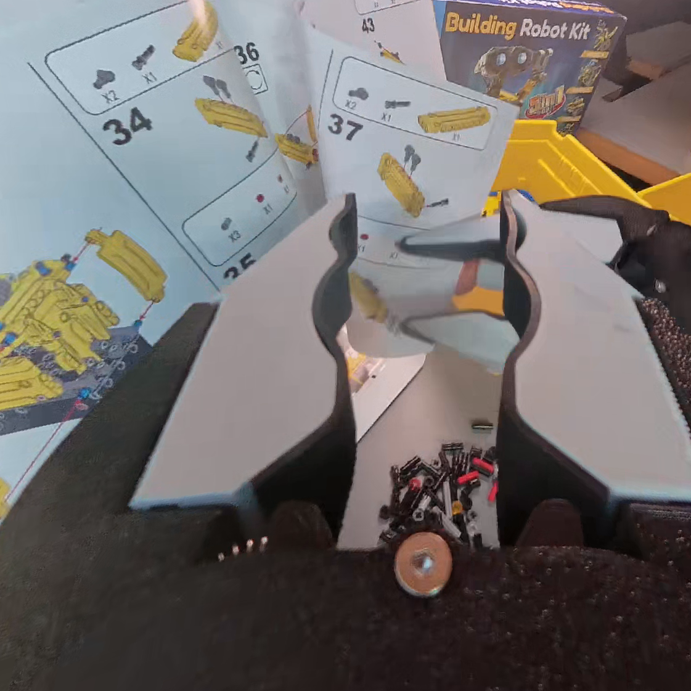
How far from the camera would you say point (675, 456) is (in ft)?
0.210

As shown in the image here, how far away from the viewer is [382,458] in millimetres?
373

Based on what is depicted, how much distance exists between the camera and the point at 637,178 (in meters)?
0.635

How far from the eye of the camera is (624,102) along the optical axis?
0.727 m

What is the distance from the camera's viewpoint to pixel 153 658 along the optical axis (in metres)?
0.056

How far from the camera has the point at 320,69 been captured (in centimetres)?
15.5

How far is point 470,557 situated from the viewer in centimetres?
5.7

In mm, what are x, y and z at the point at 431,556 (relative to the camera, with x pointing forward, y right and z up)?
(57, 10, -22)

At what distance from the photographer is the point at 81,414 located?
17.1cm

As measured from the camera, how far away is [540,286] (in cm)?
9.2
